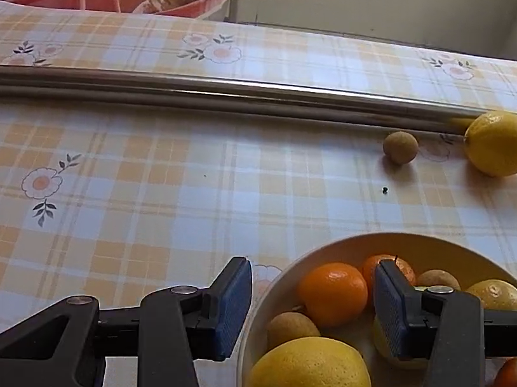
If this photo were flipped top to bottom, would the small round brown fruit located at (401, 144) appear to the left or right of the lemon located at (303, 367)? Format: JSON
Answer: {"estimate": "right"}
If the robot must leave behind whichever item appears nearer the bottom of the photo, which of the lemon or the small round brown fruit located at (401, 144) does it take? Format: JSON
Answer: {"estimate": "the small round brown fruit"}
Suppose the lemon stays put and the small round brown fruit located at (401, 144) is blown away from it. Would the small round brown fruit located at (401, 144) drift to the right in the photo? Format: JSON
Answer: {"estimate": "yes"}
Turn the image upside down: which of the lemon or the small orange located at (335, 293) would now appear higher? Format: JSON
Answer: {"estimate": "the lemon"}
Which fits the blank to make this false, closer to or farther from: 'the lemon is ___ the camera than the small round brown fruit located at (401, 144)'? Format: JSON
Answer: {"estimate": "farther from"}
